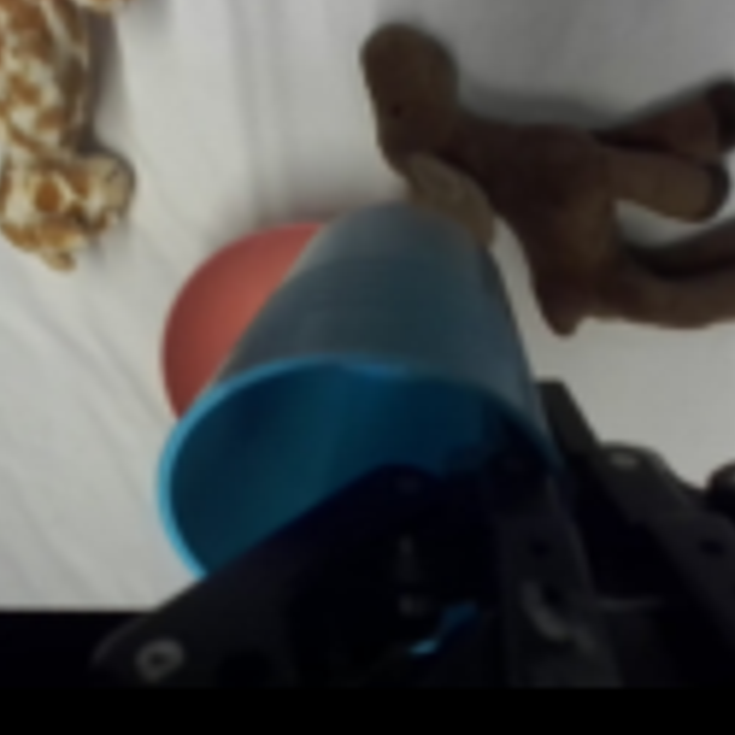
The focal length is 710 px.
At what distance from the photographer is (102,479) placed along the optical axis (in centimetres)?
51.3

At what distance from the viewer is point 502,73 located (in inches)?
13.88

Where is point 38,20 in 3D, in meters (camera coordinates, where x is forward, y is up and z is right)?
(0.319, 0.156, -0.147)

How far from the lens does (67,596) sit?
22.52 inches

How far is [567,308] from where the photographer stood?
0.368 meters

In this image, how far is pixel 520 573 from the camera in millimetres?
85

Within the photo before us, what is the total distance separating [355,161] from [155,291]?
0.149m

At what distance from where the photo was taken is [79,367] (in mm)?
473

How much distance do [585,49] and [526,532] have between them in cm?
32.0

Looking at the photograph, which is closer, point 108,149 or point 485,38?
point 485,38

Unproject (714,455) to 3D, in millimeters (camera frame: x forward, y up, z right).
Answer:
(433, -55, 215)

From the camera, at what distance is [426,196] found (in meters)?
0.330

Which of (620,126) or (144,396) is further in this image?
(144,396)

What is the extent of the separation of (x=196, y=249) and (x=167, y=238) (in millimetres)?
18

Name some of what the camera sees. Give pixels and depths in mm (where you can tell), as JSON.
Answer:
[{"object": "blue cup", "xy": [349, 396]}, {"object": "spotted giraffe toy", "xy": [32, 85], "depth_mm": 314}]

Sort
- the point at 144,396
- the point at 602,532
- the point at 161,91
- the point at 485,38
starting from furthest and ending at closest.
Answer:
1. the point at 144,396
2. the point at 161,91
3. the point at 485,38
4. the point at 602,532

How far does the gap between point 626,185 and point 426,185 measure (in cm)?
9.4

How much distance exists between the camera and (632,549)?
0.098 metres
